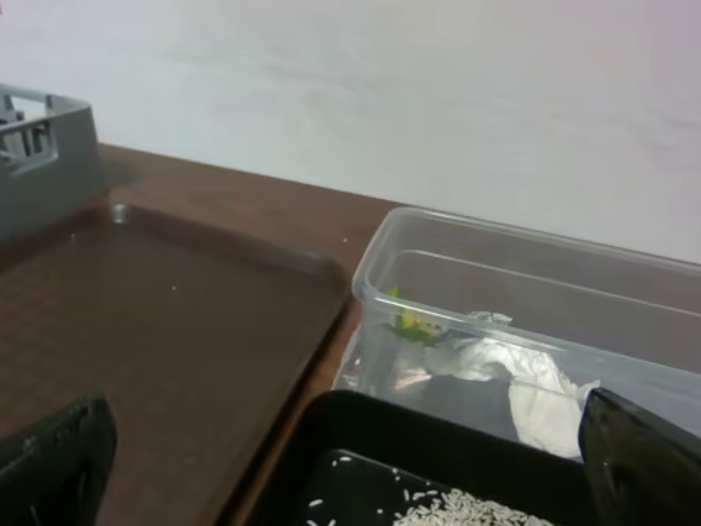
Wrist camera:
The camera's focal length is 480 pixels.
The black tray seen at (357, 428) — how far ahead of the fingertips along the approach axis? About 0.140 m
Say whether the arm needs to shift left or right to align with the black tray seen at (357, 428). Right
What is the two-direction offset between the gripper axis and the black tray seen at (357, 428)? Right by 0.011 m; down by 0.134 m
